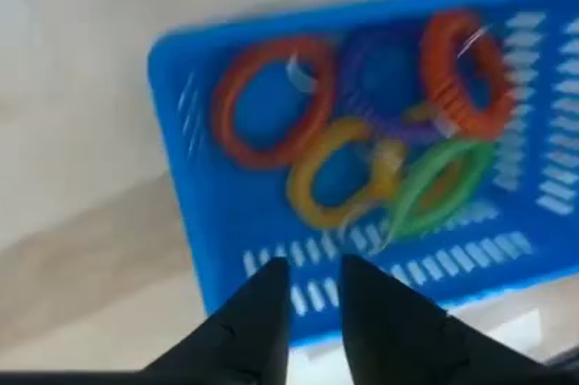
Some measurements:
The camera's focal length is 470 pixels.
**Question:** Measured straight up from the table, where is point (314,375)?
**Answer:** 0.0 inches

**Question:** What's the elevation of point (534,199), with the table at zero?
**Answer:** 1.6 inches

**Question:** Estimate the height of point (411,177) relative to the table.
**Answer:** 1.3 inches

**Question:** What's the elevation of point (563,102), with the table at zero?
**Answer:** 1.9 inches

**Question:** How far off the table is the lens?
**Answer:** 7.2 inches

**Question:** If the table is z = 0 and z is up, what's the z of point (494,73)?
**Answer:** 1.2 inches

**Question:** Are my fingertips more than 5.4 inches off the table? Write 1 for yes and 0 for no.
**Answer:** 0

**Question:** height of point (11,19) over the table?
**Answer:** 0.0 inches

